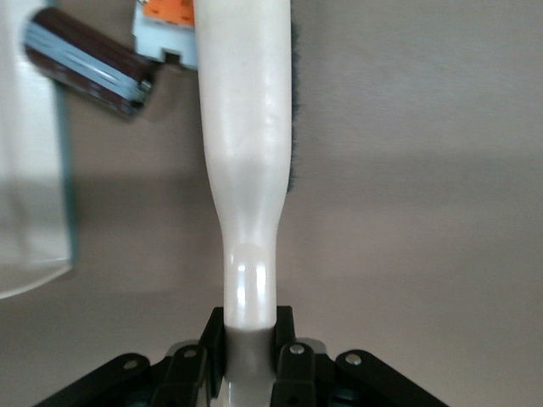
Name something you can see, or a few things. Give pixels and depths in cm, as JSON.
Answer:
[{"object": "dark cylinder", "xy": [84, 60], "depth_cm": 15.7}, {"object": "beige brush", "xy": [246, 128], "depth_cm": 13.6}]

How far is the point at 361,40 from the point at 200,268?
159 millimetres

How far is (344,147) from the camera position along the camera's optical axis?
0.620 feet

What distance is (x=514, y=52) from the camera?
0.186 meters

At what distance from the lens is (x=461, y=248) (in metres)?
0.206

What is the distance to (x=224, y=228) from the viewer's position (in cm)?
14.4

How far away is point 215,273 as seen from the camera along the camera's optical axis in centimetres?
19.9

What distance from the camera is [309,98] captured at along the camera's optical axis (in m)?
0.183

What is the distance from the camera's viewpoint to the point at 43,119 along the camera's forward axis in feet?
0.570

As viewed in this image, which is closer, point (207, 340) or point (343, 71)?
point (207, 340)

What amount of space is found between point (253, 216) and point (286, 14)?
8.7 centimetres

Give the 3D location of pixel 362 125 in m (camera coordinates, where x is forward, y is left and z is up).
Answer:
(0.187, -0.051, 0.046)

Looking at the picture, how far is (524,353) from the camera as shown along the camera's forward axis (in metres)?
0.223

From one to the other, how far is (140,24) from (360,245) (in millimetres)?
168

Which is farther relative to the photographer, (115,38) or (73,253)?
(73,253)

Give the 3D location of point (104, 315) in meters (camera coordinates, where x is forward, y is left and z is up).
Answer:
(0.200, 0.104, -0.068)

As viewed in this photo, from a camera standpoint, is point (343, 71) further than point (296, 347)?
Yes

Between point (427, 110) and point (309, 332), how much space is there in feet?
0.500
